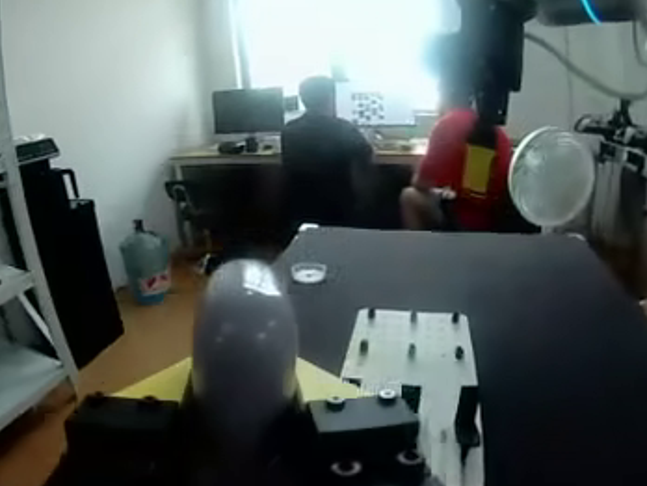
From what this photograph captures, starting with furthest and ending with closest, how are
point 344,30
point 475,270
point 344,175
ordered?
point 344,30, point 344,175, point 475,270

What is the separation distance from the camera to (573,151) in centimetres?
109.0

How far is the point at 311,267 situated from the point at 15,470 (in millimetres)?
1249

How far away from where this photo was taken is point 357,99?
2680 mm

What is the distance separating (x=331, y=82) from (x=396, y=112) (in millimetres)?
884

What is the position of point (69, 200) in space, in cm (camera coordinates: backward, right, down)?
(-145.0, -110.4, -17.8)

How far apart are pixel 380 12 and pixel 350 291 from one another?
2622 mm

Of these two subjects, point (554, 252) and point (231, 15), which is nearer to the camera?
point (554, 252)

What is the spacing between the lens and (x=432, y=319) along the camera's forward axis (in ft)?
1.732

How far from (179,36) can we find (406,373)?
115.49 inches

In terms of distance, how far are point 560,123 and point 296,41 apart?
7.097ft

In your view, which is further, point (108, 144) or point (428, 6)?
point (428, 6)

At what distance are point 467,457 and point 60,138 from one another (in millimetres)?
2141

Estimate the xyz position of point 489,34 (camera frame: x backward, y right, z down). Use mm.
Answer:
(-311, 169, -189)

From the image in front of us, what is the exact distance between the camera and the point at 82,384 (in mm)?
1358

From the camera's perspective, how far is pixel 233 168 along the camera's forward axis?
2.636 m

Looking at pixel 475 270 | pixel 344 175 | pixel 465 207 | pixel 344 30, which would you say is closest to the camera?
pixel 475 270

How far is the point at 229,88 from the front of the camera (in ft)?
9.725

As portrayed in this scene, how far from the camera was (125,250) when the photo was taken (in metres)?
1.933

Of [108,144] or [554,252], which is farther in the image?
[108,144]

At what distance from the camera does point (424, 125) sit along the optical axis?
2.771 m

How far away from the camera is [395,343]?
482mm

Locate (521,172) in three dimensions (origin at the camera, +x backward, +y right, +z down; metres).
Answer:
(-1.215, 0.694, -0.223)
